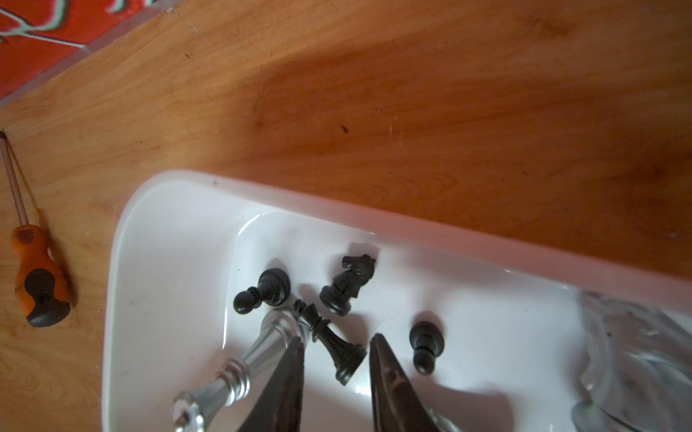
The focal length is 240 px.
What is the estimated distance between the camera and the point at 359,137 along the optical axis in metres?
0.13

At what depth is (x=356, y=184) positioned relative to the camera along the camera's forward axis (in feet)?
0.43

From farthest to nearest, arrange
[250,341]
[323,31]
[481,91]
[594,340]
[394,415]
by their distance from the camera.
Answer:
[250,341] > [323,31] > [481,91] > [594,340] > [394,415]

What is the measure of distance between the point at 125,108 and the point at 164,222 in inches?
6.94

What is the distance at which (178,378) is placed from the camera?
147mm

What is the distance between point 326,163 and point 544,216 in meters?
0.10

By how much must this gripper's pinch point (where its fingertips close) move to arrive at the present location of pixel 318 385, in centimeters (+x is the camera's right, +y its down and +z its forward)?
(-1.3, 4.8, 5.2)

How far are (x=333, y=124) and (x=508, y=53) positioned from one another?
8.4 cm

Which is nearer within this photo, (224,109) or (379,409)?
(379,409)

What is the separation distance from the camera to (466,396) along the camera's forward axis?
0.373 ft

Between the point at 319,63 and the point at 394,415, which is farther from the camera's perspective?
the point at 319,63

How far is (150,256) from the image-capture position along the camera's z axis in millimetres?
120

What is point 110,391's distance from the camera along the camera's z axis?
0.400ft

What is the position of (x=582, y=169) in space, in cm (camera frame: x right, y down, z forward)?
(9.5, -1.5, 9.4)

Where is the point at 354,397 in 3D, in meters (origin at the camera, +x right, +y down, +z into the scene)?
(0.009, 0.099, 0.138)

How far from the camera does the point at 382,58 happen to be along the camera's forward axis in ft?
0.41

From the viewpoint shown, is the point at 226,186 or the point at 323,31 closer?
the point at 226,186

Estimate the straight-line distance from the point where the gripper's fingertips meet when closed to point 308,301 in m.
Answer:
0.05

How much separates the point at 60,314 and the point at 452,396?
14.80 inches

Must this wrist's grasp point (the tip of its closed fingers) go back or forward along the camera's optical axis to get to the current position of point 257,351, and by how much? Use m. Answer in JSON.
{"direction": "forward", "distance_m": 0.027}

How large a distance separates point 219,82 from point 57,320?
0.30 m

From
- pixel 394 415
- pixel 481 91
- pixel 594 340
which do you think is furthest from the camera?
pixel 481 91

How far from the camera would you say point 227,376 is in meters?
0.11

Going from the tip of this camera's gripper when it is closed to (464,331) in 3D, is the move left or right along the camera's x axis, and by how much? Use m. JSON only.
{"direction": "right", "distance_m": 0.058}

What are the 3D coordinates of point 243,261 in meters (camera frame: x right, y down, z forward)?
(-0.064, 0.032, 0.165)

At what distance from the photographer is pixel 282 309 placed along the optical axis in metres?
0.14

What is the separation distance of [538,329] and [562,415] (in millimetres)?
33
